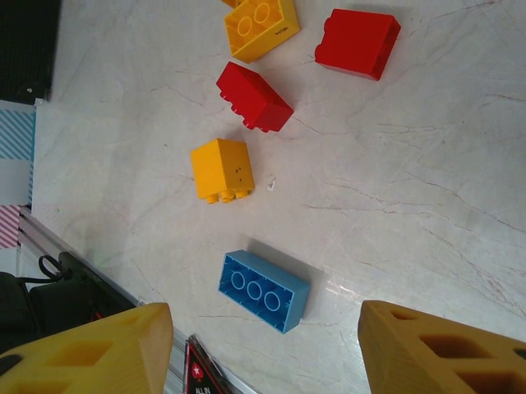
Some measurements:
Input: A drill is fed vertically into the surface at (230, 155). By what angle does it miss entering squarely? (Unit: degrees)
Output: 88
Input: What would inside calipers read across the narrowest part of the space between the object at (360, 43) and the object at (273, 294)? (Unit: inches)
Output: 5
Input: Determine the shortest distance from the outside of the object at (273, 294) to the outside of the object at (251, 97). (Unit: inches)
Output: 4
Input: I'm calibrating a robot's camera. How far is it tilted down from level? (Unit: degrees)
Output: 52
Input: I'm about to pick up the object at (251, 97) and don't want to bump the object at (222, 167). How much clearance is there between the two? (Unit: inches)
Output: 1
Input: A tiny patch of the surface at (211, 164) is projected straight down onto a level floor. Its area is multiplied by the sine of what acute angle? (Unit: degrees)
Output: 88
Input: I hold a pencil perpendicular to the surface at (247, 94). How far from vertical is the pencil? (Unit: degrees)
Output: 2
